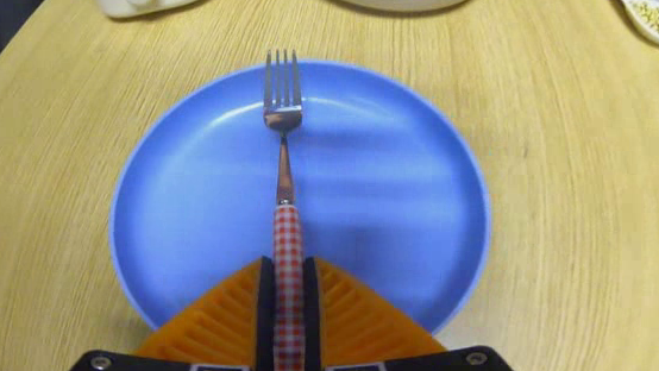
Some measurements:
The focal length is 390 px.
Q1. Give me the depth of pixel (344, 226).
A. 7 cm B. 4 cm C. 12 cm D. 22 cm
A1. D. 22 cm

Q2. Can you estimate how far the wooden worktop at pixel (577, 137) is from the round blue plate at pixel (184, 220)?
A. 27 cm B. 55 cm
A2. A. 27 cm

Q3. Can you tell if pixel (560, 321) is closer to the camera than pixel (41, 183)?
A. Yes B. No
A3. A. Yes

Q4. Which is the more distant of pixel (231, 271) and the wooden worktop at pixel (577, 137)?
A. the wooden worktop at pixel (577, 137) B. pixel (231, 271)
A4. A. the wooden worktop at pixel (577, 137)

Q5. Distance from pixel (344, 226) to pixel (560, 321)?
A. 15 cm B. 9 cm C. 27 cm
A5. A. 15 cm

